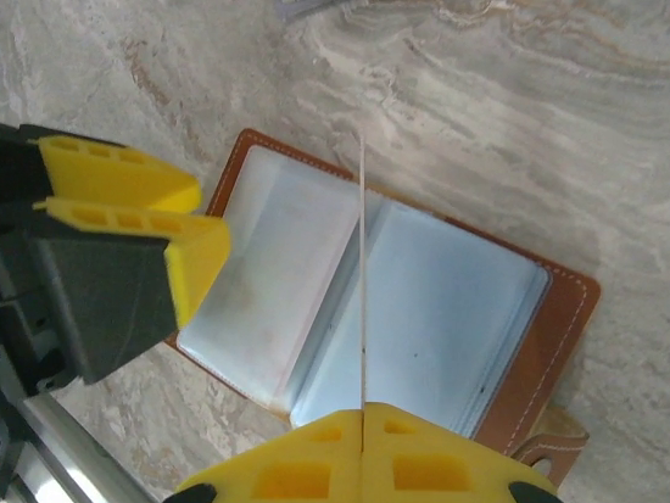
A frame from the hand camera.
In this picture, how far from the camera is the card holder seen at [451, 312], in cm? Just the number.
15.5
Would you say pixel [636, 408] or pixel [250, 415] is farther from the camera?
pixel [250, 415]
Which of pixel [620, 418] and pixel [50, 393] is at the greater distance from the camera?
pixel [50, 393]
Checking: how far is the card holder seen at [451, 312] from pixel [636, 408], in cm? Just the number.
6.1
depth from camera for pixel [631, 303]
I need it in cm. Just the number.
14.2
What is the distance between the camera and pixel [112, 134], in cm? Just the number.
29.6
Can you tell how far pixel [403, 325] is from the camera, in cm? Just the number.
16.3
